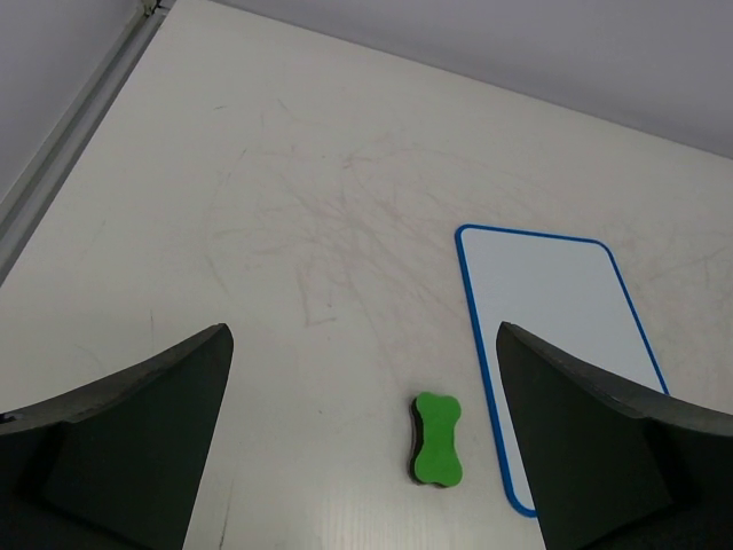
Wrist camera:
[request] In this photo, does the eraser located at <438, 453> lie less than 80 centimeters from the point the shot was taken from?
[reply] yes
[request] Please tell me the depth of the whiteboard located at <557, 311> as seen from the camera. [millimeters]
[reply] 473 millimeters
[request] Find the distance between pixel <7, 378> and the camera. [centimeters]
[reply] 31.3 centimeters
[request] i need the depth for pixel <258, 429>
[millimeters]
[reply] 339 millimeters
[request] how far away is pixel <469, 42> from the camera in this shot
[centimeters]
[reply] 66.4 centimeters
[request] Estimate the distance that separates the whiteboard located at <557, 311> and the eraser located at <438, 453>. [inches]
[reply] 8.5 inches
